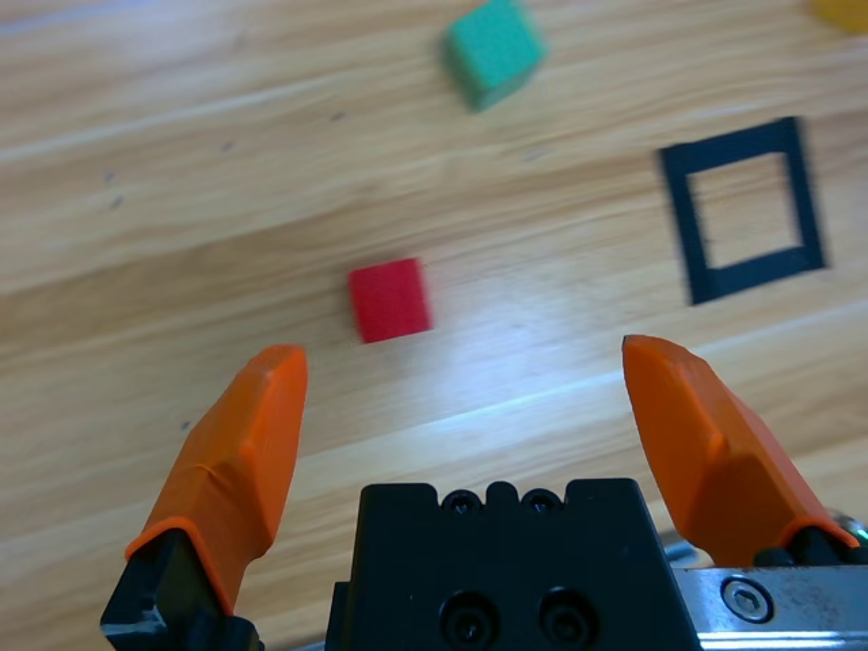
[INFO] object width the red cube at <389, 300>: 4.0 centimetres
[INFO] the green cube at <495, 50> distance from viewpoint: 28.3 centimetres
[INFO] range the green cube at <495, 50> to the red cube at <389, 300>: 14.5 centimetres
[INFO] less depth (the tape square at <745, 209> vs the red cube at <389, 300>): The red cube
